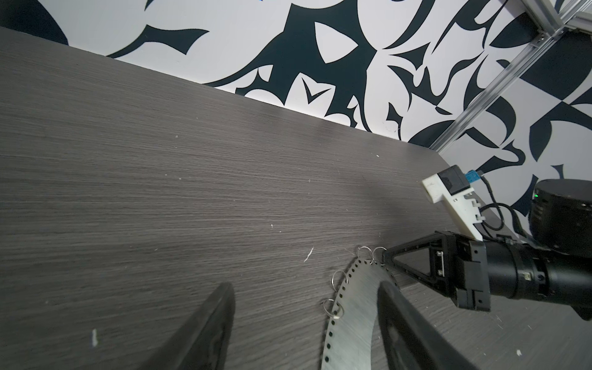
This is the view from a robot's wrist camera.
what is distance of the surface at <183, 213> to the camera
(Unit: cm)
about 22.1 cm
Of the two, the surface at <228, 323> and the surface at <320, 108>, which one is farther back?
the surface at <320, 108>
Tell which is farther away: the surface at <99, 74> or the surface at <366, 134>.
the surface at <366, 134>
Guess how far the surface at <455, 342> is from the lens. (Unit: cm)
about 26.1 cm
Report the depth value at the surface at <520, 70>. (Unit: cm)
about 63.6 cm
How far is the surface at <99, 74> away from the surface at <366, 134>, in cm?
about 57.4 cm
